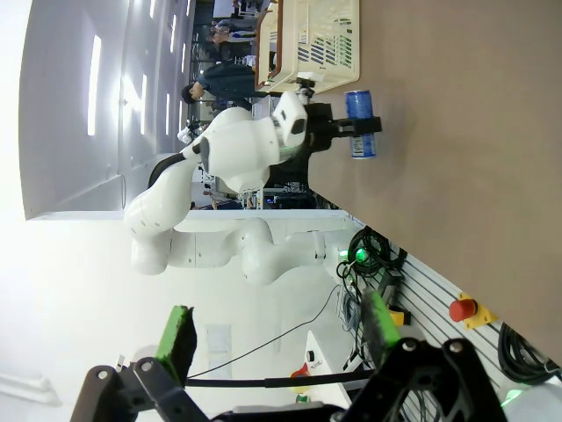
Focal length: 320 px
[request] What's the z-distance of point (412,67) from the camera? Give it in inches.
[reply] 19.7in
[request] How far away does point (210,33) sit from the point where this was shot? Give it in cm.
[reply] 624.1cm
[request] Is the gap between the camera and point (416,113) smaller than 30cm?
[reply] No
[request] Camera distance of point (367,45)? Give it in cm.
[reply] 65.2cm
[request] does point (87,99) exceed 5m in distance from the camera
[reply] No
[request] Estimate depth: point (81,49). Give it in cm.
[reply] 228.8cm
